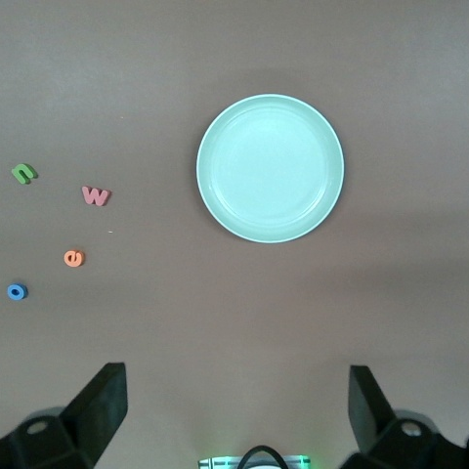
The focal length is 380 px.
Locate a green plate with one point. 270,168
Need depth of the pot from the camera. I don't see the pot anywhere in the frame.
